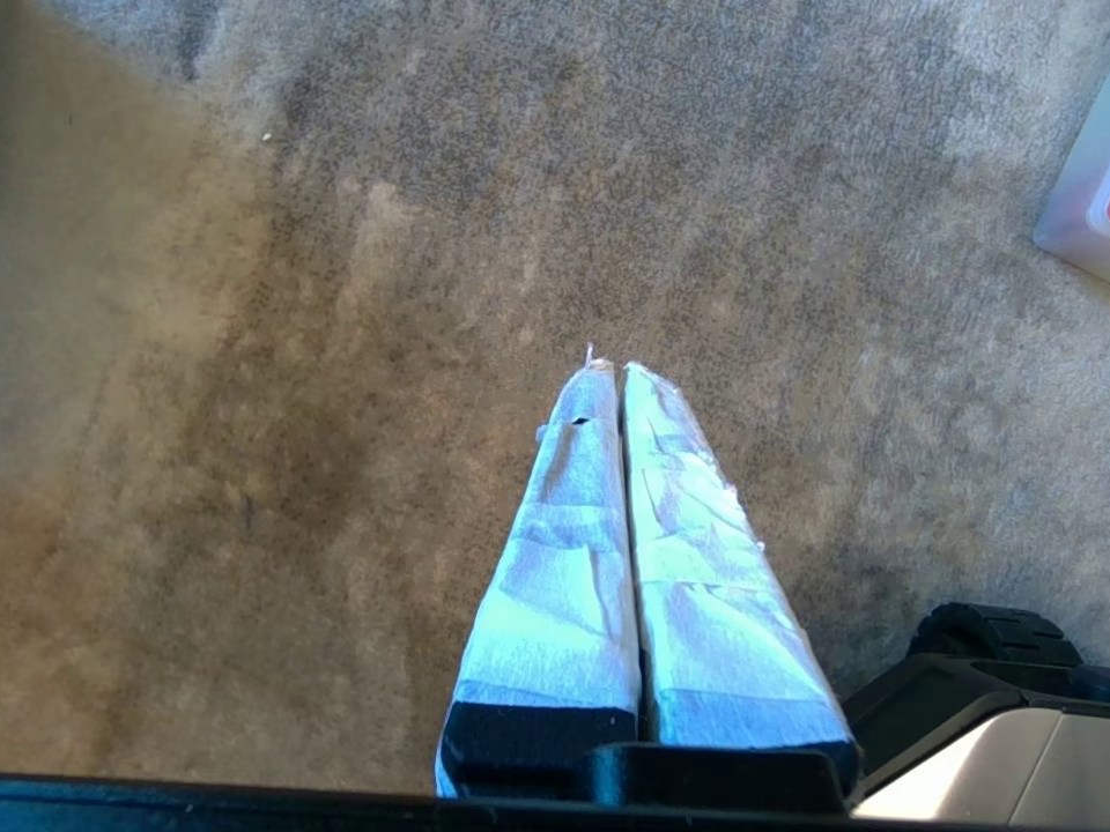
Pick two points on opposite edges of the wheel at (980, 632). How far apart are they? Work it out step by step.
Physical size ≈ 10.4 cm
Edge pixels: (918, 627), (1066, 639)
Size in pixels = sqrt((1066 - 918)^2 + (639 - 627)^2) = 148 px
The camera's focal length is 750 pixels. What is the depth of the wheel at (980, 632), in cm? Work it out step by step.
Depth = focal length * physical size / size in pixels = 750 * 10.4 / 148 = 52.7 cm
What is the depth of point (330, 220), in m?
0.567
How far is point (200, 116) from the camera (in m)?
0.563
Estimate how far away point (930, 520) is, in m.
0.586
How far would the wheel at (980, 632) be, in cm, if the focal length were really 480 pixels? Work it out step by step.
Depth = focal length * physical size / size in pixels = 480 * 10.4 / 148 = 33.7 cm
